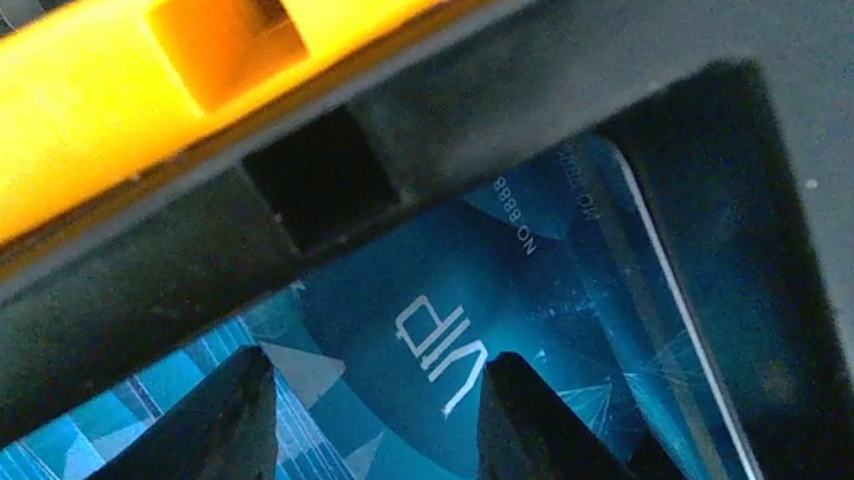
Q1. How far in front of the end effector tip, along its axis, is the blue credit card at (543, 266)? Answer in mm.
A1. ~32 millimetres.

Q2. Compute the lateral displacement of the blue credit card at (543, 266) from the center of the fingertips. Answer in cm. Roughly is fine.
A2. Right by 3 centimetres.

